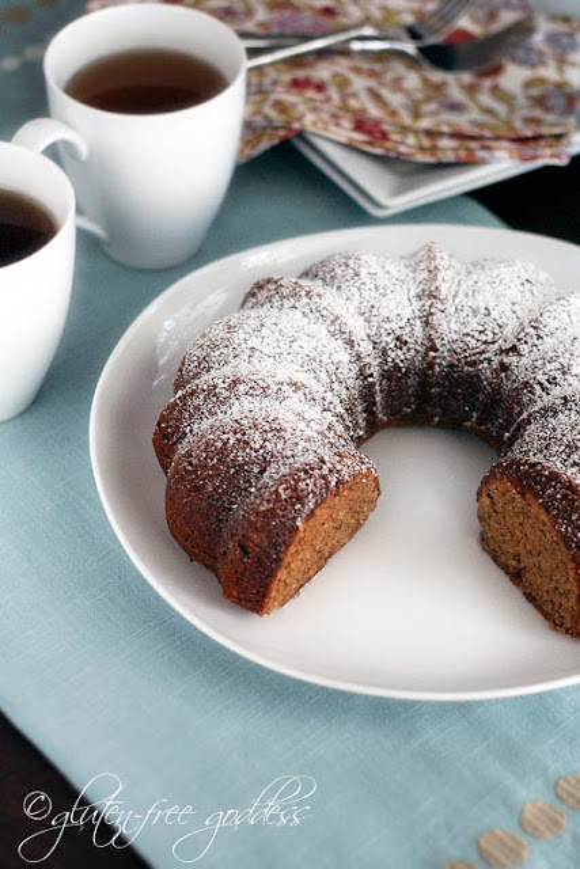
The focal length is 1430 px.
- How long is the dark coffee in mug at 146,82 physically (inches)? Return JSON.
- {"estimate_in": 2.9}
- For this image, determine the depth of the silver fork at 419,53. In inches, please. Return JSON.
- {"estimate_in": 29.4}
